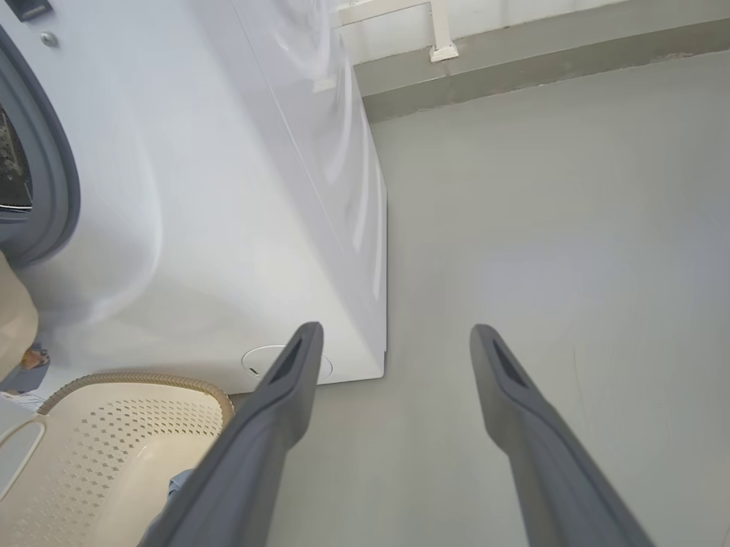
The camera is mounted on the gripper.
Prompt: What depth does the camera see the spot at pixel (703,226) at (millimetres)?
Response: 532

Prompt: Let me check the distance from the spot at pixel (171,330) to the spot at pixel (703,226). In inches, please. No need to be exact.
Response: 29

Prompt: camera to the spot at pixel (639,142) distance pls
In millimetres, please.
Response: 691

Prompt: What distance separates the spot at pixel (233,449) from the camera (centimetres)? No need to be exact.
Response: 8

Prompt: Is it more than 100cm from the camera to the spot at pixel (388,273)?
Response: no

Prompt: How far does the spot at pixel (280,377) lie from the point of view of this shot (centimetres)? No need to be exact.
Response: 10

